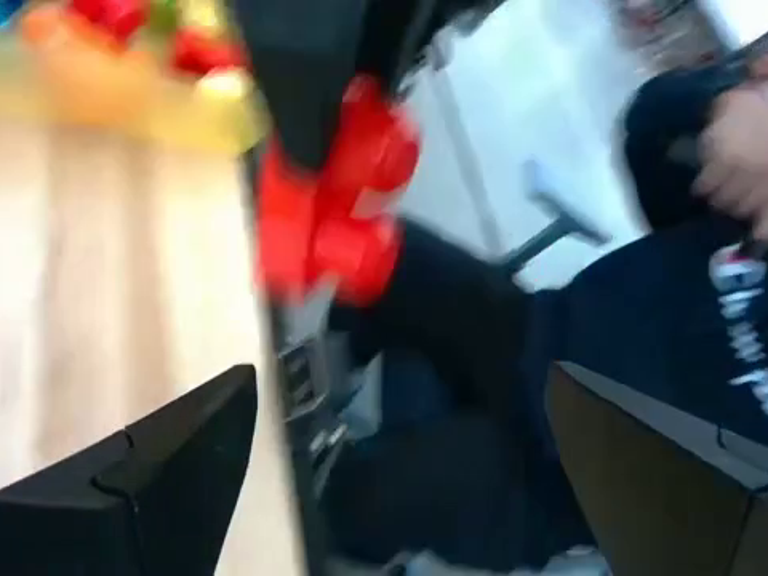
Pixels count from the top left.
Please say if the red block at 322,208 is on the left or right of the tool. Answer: Left
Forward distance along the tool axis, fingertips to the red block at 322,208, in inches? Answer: 1.8 inches
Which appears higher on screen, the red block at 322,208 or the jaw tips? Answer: The red block at 322,208
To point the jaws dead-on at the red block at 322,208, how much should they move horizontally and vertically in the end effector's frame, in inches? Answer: Left 0.8 inches; up 1.1 inches
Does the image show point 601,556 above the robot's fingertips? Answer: No
